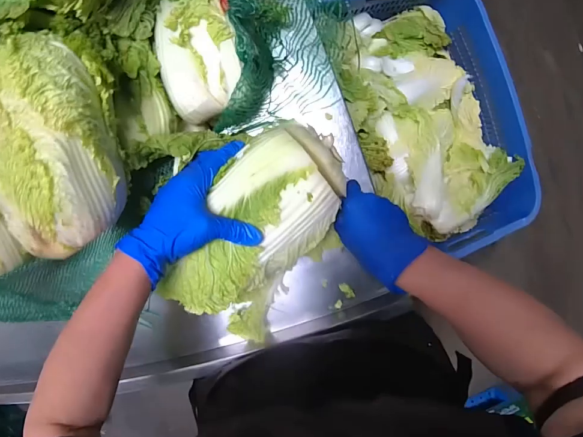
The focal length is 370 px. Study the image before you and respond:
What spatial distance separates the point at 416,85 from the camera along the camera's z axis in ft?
2.603

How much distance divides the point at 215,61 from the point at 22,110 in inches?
8.06

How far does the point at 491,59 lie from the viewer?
0.719 meters

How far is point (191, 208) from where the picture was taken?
337mm

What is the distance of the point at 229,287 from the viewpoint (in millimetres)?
373

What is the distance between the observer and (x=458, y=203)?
780 millimetres

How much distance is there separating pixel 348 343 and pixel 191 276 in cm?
18.9

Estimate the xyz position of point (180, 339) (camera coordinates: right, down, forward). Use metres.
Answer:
(-0.159, 0.178, 0.502)

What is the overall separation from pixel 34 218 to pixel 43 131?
3.22 inches

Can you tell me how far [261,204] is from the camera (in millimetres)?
356

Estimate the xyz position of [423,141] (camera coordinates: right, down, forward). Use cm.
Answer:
(29.7, -16.9, 78.5)

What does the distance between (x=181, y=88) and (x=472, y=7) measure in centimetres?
72.3

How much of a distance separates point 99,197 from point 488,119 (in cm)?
88.3

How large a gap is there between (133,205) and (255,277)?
18.1 centimetres

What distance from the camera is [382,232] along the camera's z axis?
0.390 meters

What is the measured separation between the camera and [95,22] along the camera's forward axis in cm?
31.5

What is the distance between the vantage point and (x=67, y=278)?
15.81 inches

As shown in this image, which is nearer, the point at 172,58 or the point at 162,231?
the point at 162,231

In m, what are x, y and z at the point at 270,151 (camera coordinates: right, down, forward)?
(-0.021, -0.067, 0.366)

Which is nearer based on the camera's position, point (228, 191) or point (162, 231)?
point (162, 231)
